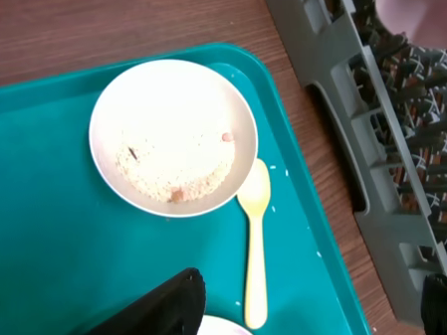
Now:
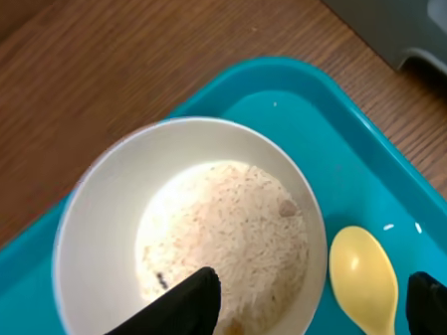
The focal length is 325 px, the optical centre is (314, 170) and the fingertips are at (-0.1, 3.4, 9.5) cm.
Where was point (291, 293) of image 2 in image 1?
[217, 183]
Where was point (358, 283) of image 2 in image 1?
[252, 190]
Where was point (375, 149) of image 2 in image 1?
[280, 124]
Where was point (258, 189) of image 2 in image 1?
[213, 119]
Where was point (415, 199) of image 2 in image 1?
[290, 157]
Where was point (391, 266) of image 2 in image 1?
[269, 187]
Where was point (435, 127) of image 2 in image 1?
[309, 126]
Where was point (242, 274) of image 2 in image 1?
[192, 164]
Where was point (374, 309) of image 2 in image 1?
[256, 205]
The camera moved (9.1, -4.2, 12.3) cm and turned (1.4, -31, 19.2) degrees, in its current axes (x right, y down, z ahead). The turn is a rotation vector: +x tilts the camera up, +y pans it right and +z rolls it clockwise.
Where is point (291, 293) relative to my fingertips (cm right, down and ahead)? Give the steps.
Match in image 1: (217, 183)
Lens distortion: small
With the camera's turn undone = (217, 183) rotated by (-1.4, 31, -19.2) degrees = (405, 192)
Shift in x = 405 - 291 = 114 px
Pixels from centre = 405 - 314 = 91 px
Depth = (focal length * move right - pixels from centre * move ahead) / shift = (325 * 9.1 - 91 * 12.3) / 114 = (2957.5 - 1119.3) / 114 = 1838.2 / 114 = 16.1 cm
Right of the camera = (x - centre x) * depth / focal length = (291 - 314) * 16.1 / 325 = -1.1 cm
Down from the camera = (y - centre y) * depth / focal length = (293 - 170) * 16.1 / 325 = 6.1 cm
Offset = (right, down, depth) - fingertips = (-1.1, 6.1, 16.1) - (-0.1, 3.4, 9.5) = (-1.0, 2.7, 6.6) cm
Is that point where the fingertips would close? no
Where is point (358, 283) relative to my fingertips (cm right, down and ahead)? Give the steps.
Match in image 1: (252, 190)
Lens distortion: small
With the camera's turn undone = (252, 190) rotated by (-1.4, 31, -19.2) degrees = (443, 189)
Shift in y = 189 - 283 = -94 px
Pixels from centre = 189 - 170 = 19 px
Depth = (focal length * move down - pixels from centre * move ahead) / shift = (325 * (-4.2) - 19 * 12.3) / (-94) = (-1365 - 233.7) / (-94) = -1598.7 / (-94) = 17.0 cm
Right of the camera = (x - centre x) * depth / focal length = (358 - 314) * 17.0 / 325 = 2.3 cm
Down from the camera = (y - centre y) * depth / focal length = (283 - 170) * 17.0 / 325 = 5.9 cm
Offset = (right, down, depth) - fingertips = (2.3, 5.9, 17.0) - (-0.1, 3.4, 9.5) = (2.4, 2.5, 7.5) cm
Is that point where the fingertips would close? no
